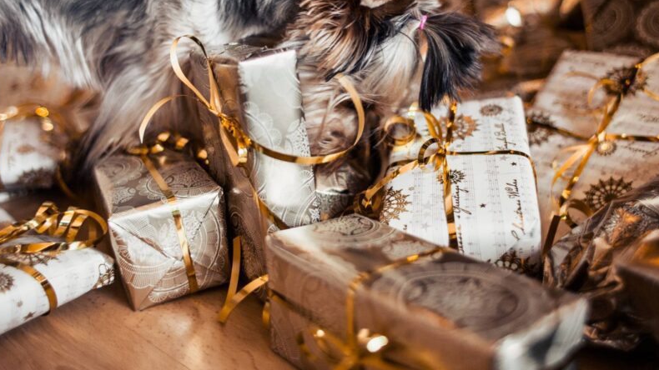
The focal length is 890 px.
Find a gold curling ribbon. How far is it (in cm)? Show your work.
Position in the image: (234, 126)
Endpoints: (159, 100), (354, 146)
Span in pixels = sqrt((354 - 159)^2 + (146 - 100)^2) = 200 px
Real span ≈ 15.0 cm
Distance = focal length * real span / span in pixels = 890 * 15.0 / 200 = 66.8 cm
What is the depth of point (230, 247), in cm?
71.8
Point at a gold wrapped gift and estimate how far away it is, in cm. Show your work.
Position in the image: (262, 144)
Endpoints: (233, 44), (265, 271)
Span in pixels = sqrt((265 - 233)^2 + (271 - 44)^2) = 229 px
Real span ≈ 17.0 cm
Distance = focal length * real span / span in pixels = 890 * 17.0 / 229 = 66.1 cm
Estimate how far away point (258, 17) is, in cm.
76.6
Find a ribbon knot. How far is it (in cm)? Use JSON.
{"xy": [38, 226], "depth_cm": 73.1}
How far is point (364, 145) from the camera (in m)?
0.754
